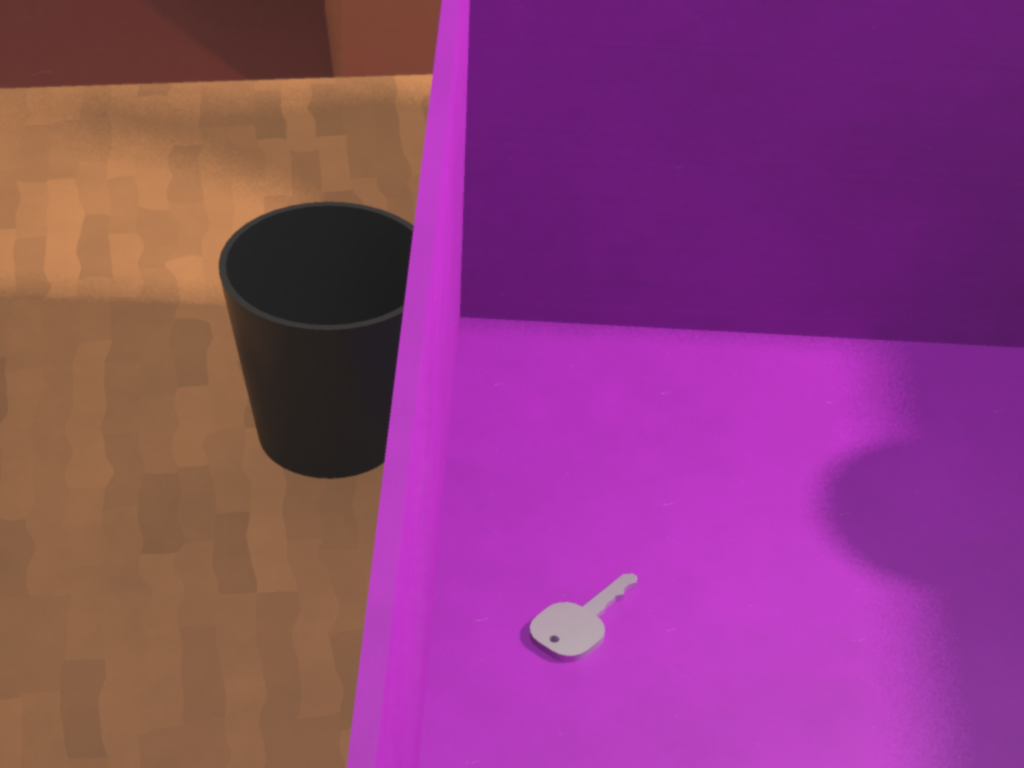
Q1. At what distance from the camera does the cup at (319, 368) appear? Give it in millimetres. Digits only.
A1. 914

Q2. Would you say the key at (576, 623) is behind the spot at pixel (220, 300), depth-wise, from the camera's view? Write 1 for yes and 0 for no.
A2. 0

Q3. Quick check: how far is the cup at (319, 368) from the key at (576, 623)? Give it in millimetres. Digits only.
A3. 146

Q4. Tell me how much more distant the spot at pixel (845, 280) is than the spot at pixel (599, 676). Give it in millimetres. Digits only.
A4. 154

Q5. Depth-wise, which is further back, the spot at pixel (763, 288) or the spot at pixel (426, 763)?
A5. spot at pixel (763, 288)

Q6. what is distance of the spot at pixel (755, 753) to the camera
Give it in millimetres. Digits only.
A6. 847

Q7. Find the depth of the spot at pixel (619, 640). Give it in millimetres. Digits only.
A7. 891

